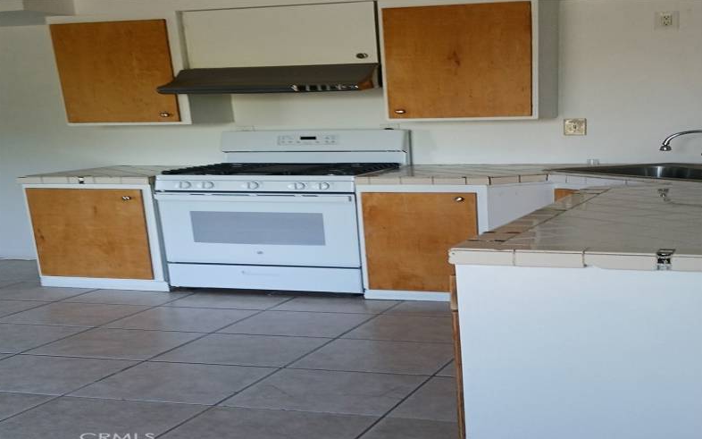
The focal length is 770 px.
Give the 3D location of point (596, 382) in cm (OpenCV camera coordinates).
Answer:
(62, 41, 194)

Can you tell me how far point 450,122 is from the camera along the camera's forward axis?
15.4 ft

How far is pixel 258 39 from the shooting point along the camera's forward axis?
4.70 m

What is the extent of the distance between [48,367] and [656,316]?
9.31 feet

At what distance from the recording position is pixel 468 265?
6.56ft

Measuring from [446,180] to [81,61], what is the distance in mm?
2547

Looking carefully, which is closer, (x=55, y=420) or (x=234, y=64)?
(x=55, y=420)

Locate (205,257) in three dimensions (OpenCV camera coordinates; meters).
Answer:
(-0.90, 0.24, 4.79)

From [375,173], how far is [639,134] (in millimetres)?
1483

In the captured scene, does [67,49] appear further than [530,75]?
Yes

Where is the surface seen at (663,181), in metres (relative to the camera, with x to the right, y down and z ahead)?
(1.44, -0.18, 3.55)

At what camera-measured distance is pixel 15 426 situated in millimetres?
2988

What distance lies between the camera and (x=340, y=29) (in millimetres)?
4528

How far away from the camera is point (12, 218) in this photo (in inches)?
236

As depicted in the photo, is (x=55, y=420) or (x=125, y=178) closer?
(x=55, y=420)

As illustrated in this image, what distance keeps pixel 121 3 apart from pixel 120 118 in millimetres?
784

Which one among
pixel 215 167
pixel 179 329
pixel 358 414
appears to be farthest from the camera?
pixel 215 167

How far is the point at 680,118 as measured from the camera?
4196 mm

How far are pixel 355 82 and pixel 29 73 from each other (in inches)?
106

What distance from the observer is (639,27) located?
4176mm

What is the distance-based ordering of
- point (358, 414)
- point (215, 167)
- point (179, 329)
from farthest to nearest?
point (215, 167), point (179, 329), point (358, 414)

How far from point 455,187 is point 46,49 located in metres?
3.24

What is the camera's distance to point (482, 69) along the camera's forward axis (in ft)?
13.8
